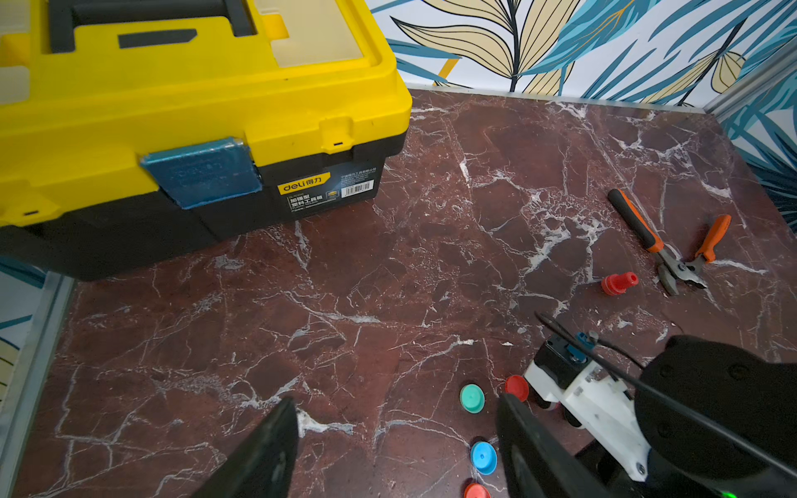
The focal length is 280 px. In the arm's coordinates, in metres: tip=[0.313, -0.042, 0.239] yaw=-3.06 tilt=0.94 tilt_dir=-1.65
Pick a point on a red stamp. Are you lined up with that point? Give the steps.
Red stamp: pixel (619, 283)
Where the gripper would land, going straight down: (353, 396)
Gap right in the picture ≈ 0.352 m
Gap up in the picture ≈ 0.129 m
Picture right, in the arm's axes = (cos(yaw), sin(yaw)) = (cos(-3.06), sin(-3.06)) = (-0.997, -0.082)
Picture up, in the arm's axes = (-sin(yaw), cos(yaw)) = (0.082, -0.997)
Move = gap right × picture right + gap up × picture up = 0.352 × (-0.997, -0.082) + 0.129 × (0.082, -0.997) = (-0.340, -0.157) m
New position = tip + move = (0.313, -0.042) + (-0.340, -0.157) = (-0.027, -0.199) m
Length of the move = √((-0.340)² + (-0.157)²) = 0.374 m
Lined up (within 0.02 m)? 0.374 ≥ 0.02, so no
